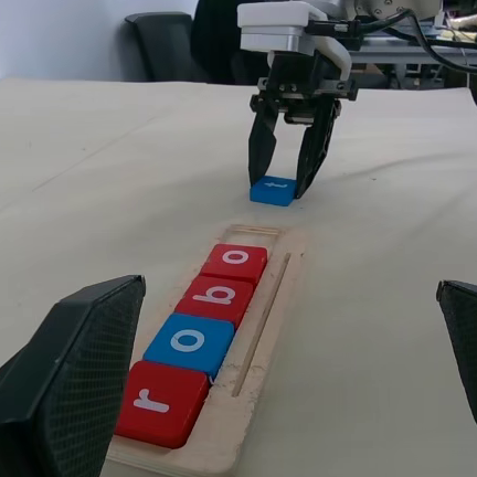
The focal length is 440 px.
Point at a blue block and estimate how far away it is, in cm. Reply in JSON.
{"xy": [189, 341], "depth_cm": 19.7}
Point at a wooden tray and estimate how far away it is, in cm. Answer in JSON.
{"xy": [207, 462], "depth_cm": 15.5}
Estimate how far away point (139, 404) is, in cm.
16.7
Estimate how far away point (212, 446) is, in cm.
15.9
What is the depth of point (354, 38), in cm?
28.9
